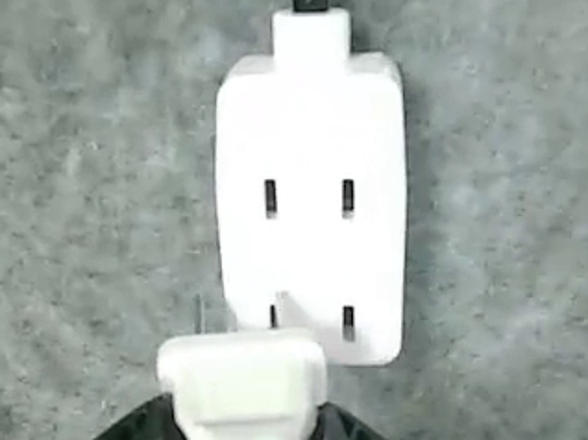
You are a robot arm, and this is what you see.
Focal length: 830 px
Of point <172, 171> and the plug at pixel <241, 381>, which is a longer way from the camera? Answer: Point <172, 171>.
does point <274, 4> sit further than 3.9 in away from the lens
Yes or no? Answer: Yes.
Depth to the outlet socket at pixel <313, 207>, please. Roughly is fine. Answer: Roughly 13 cm.
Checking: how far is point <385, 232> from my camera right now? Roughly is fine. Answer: Roughly 13 cm.
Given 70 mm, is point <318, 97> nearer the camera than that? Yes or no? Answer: No.
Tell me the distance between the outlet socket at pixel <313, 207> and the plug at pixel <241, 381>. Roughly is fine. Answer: Roughly 3 cm.
